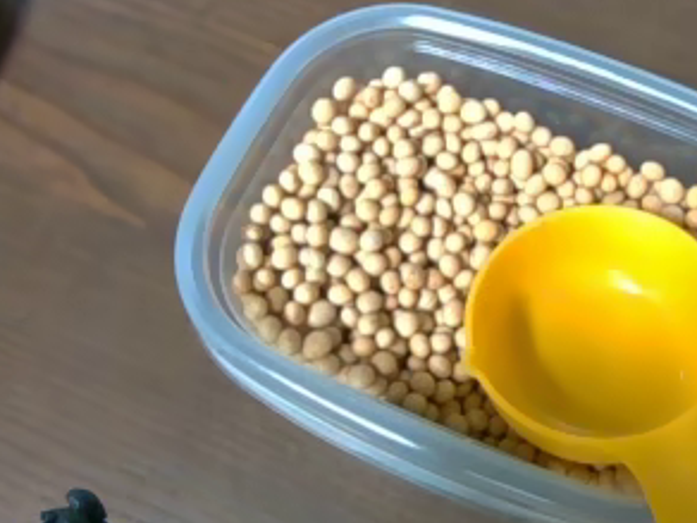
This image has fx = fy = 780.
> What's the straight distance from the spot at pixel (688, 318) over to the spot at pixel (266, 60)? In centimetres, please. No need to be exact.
About 20 cm
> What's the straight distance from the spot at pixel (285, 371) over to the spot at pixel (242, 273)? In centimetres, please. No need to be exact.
About 3 cm
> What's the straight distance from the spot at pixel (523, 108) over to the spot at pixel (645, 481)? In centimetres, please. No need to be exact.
About 11 cm
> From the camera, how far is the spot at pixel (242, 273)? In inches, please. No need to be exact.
About 8 in
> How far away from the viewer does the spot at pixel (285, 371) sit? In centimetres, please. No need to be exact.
About 19 cm
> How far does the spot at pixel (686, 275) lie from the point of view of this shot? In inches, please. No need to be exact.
About 7 in
